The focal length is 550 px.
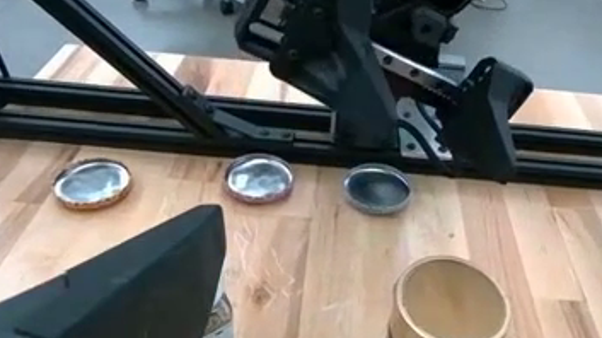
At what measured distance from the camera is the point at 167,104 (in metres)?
0.506

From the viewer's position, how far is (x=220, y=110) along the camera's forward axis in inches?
22.18

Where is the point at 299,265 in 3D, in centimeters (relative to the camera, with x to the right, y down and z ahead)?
(0.0, 7.4, 43.6)

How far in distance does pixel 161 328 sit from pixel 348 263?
1.184 ft

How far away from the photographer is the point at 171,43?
2248 mm

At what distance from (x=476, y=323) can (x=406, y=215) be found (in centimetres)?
19.9

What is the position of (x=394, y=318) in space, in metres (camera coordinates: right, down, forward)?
(0.048, 0.075, 0.281)

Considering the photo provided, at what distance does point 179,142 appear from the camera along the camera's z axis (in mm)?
531

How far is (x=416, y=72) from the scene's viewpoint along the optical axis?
0.308 meters

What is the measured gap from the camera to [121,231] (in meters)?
0.460

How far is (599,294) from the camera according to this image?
1.370 feet

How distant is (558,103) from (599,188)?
0.148 meters

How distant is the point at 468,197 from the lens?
50.0 cm

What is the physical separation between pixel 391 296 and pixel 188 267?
34.2 cm

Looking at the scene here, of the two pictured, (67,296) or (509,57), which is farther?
(509,57)

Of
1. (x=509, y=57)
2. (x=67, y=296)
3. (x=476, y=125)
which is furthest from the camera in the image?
(x=509, y=57)

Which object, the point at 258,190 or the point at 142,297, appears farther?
the point at 258,190

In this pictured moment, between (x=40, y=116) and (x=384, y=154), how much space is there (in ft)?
1.067

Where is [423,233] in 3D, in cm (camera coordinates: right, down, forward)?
(10.5, 5.4, 46.4)

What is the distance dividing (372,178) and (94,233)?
0.234m

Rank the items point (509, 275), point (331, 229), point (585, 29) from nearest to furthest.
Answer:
1. point (509, 275)
2. point (331, 229)
3. point (585, 29)

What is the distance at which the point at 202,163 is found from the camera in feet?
1.723
